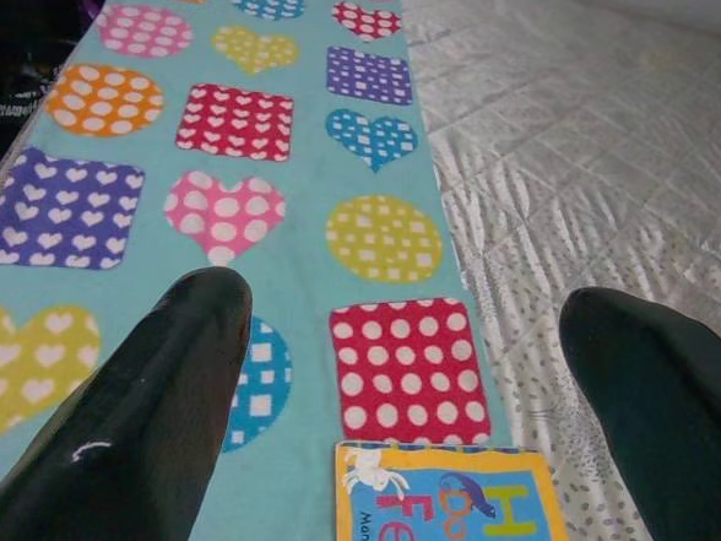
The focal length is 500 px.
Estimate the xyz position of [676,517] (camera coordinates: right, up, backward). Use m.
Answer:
(0.044, -0.035, -0.068)

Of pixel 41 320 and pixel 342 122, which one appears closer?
pixel 41 320

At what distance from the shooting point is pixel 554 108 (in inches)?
33.58

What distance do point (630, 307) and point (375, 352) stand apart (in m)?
0.38

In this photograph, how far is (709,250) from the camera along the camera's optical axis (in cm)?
68.2

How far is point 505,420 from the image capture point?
0.45 m

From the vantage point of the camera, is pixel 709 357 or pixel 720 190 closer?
pixel 709 357

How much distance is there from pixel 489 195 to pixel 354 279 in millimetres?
250

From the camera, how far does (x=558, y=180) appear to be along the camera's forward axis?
70.9 centimetres

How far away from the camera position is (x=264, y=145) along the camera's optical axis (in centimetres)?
61.3

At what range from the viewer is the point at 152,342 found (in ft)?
0.23

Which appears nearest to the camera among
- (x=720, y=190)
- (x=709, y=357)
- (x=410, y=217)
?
(x=709, y=357)

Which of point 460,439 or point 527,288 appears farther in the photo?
point 527,288

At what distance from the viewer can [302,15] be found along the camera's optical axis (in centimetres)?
84.0

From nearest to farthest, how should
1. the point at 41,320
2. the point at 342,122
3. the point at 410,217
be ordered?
the point at 41,320 → the point at 410,217 → the point at 342,122

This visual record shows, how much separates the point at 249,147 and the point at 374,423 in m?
0.36

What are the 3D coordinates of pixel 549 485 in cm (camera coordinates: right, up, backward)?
(15.8, -17.8, -40.8)

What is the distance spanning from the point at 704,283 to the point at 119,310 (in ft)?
2.25

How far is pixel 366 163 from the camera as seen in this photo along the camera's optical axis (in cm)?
63.4

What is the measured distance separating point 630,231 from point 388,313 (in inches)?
15.81

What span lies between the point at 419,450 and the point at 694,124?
0.92 m

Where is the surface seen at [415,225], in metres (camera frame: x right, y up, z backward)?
(0.064, 0.053, -0.581)

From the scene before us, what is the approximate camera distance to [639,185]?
29.57 inches
